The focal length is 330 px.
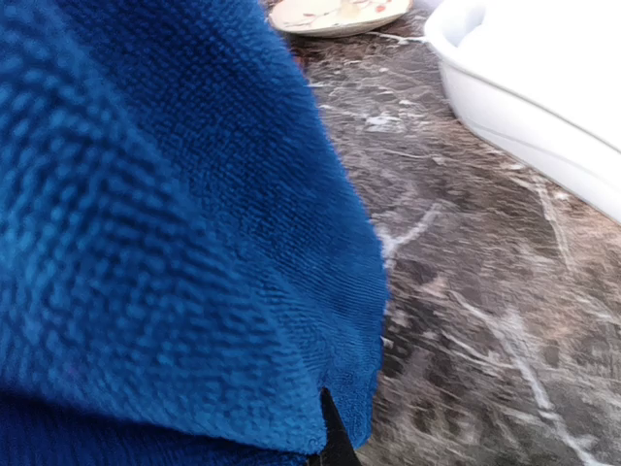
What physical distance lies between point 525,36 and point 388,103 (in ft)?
0.469

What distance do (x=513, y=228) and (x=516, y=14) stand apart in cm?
20.1

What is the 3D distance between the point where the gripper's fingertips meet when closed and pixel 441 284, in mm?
127

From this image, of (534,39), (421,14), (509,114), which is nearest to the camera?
(509,114)

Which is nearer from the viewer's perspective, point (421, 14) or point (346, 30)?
point (346, 30)

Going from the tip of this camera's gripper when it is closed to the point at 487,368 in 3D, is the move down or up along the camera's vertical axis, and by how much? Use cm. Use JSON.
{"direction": "down", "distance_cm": 2.3}

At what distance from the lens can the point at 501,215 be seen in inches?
7.82

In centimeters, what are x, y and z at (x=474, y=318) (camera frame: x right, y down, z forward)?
(10.0, 4.9, 17.1)

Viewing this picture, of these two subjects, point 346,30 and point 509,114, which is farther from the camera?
point 346,30

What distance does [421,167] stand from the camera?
0.234m

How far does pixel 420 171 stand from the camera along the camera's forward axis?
23.2cm

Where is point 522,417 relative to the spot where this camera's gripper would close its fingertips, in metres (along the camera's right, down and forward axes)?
(0.120, 0.048, 0.041)

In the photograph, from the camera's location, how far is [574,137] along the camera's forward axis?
14.5 centimetres

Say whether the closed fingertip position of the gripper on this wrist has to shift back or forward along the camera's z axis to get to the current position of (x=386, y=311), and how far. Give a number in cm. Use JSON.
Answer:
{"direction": "forward", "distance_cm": 9.4}

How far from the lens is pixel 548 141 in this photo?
0.544ft

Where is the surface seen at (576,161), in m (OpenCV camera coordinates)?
(0.174, -0.045, 0.157)

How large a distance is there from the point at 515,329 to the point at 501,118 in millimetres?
136

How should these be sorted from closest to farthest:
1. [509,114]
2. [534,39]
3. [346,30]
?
[509,114], [534,39], [346,30]

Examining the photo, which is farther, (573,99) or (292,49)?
(292,49)

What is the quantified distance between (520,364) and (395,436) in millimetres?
81

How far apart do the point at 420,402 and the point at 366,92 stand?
0.863 feet

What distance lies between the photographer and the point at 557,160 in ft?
0.563

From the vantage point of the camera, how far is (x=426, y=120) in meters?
0.257

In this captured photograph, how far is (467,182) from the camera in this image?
0.219 metres

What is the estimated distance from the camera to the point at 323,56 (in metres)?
0.345

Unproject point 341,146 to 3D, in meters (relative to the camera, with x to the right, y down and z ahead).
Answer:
(0.032, -0.071, 0.263)

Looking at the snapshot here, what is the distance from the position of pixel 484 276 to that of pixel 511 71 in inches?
5.63
